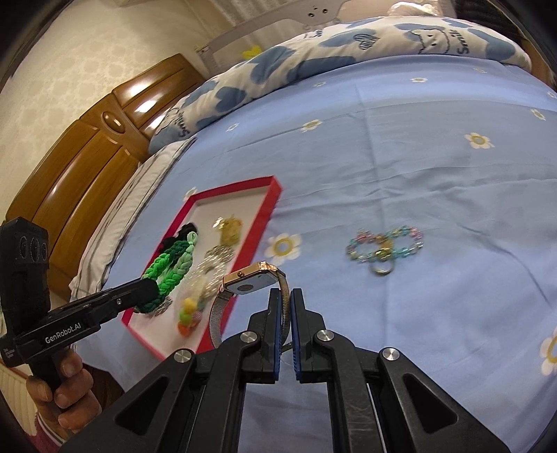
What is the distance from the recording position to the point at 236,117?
0.691 metres

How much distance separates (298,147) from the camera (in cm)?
37.0

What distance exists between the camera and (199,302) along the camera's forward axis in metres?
0.236

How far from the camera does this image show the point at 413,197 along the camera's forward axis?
20.8 centimetres

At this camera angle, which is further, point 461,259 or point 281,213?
point 281,213

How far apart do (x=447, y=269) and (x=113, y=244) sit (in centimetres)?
76.8

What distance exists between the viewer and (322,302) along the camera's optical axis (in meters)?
0.188

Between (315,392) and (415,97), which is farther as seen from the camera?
(415,97)

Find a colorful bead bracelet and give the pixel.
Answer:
(385, 244)

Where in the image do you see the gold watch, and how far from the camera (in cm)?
(251, 282), 12.9 cm

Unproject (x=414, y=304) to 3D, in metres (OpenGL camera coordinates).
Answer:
(0.108, -0.053, -0.148)

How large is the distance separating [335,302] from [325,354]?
0.114m

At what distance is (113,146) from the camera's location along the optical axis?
0.785 meters

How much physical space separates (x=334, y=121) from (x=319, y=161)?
0.134 meters

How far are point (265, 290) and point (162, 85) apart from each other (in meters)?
1.547

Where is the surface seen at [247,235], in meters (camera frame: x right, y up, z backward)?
(-0.042, 0.005, -0.251)

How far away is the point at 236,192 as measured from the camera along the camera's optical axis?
1.179ft

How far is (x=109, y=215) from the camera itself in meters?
0.664

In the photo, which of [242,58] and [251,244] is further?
[242,58]
